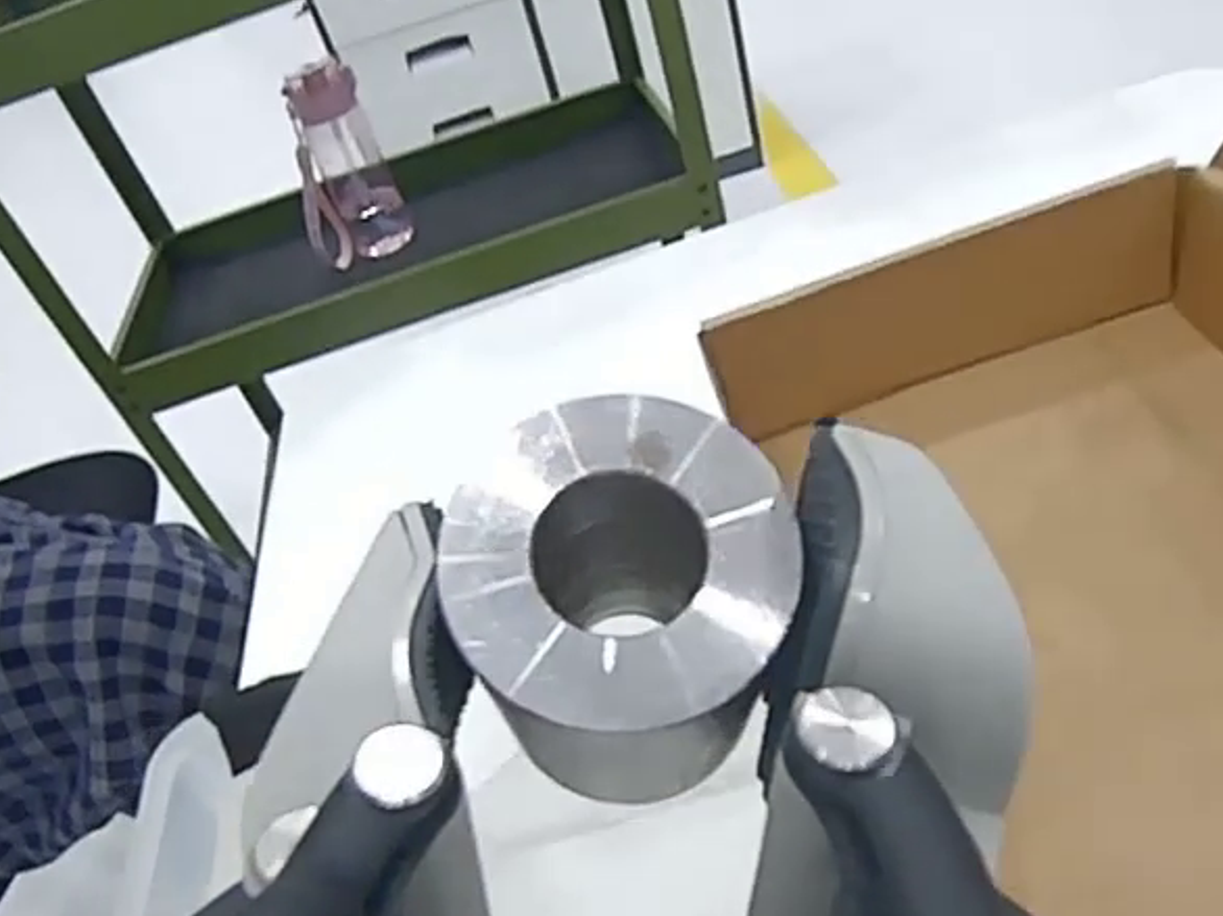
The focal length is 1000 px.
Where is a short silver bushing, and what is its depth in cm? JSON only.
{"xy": [614, 685], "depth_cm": 10.1}
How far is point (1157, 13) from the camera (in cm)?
205.4
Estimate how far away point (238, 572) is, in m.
0.57
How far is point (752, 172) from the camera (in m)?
2.03
